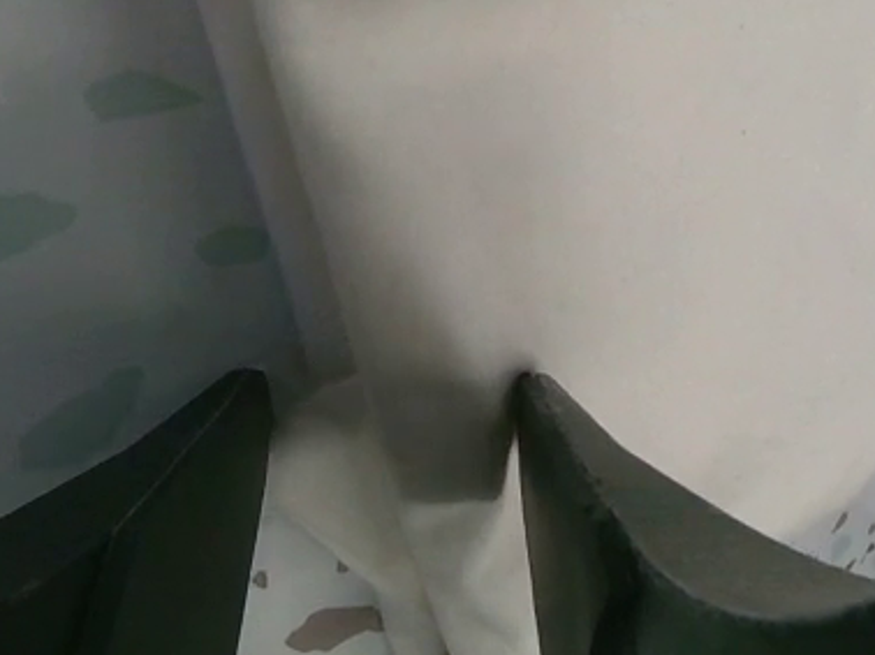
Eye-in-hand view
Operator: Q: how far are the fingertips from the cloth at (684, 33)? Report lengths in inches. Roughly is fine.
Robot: around 3 inches
